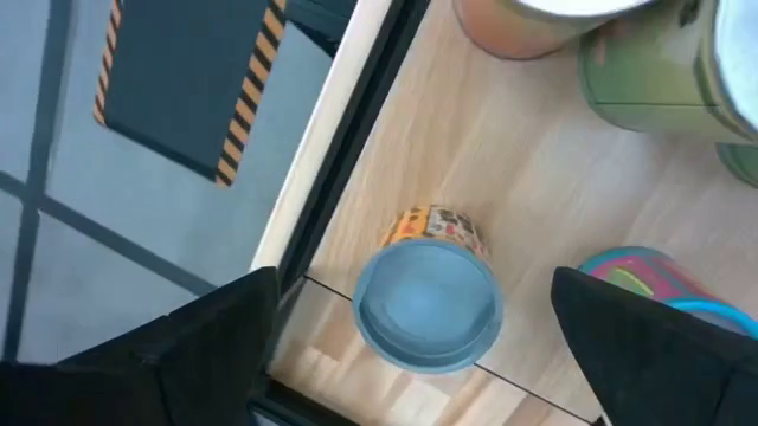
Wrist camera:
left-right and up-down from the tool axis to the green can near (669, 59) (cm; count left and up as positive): (-7.2, 6.1)
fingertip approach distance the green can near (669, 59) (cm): 2.1
